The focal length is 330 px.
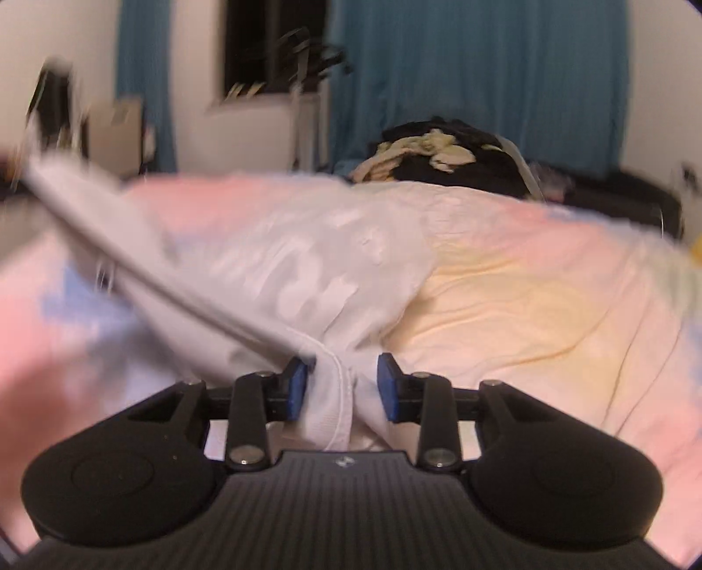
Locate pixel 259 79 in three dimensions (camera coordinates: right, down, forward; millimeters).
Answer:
(-489, -1189, 1591)

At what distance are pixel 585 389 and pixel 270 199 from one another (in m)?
0.567

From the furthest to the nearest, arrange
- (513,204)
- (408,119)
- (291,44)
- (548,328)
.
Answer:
(408,119) > (291,44) > (513,204) > (548,328)

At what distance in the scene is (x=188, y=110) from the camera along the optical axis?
1.606m

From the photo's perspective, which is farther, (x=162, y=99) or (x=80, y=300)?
(x=162, y=99)

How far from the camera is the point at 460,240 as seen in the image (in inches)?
18.99

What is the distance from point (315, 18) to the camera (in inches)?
52.67

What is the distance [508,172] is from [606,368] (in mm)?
1069

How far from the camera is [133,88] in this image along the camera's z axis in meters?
1.422

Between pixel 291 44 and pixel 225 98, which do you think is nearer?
pixel 291 44

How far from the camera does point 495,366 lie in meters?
0.253

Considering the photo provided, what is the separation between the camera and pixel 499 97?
130.4 centimetres

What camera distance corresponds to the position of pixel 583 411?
212 millimetres

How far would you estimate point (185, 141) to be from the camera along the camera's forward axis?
67.08 inches

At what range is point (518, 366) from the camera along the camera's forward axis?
25.6 cm

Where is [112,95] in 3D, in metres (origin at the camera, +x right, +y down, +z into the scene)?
(-1.478, -1.204, 1.428)

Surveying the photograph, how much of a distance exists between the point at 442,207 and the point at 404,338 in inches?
14.92

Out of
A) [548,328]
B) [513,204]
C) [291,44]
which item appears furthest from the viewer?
[291,44]

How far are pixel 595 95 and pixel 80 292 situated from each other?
2145mm

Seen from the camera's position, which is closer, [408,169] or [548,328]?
[548,328]

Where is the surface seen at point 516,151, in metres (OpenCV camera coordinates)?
(0.704, -0.541, 1.124)

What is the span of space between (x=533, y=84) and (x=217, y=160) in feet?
5.908

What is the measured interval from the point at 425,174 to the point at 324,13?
3.692 ft
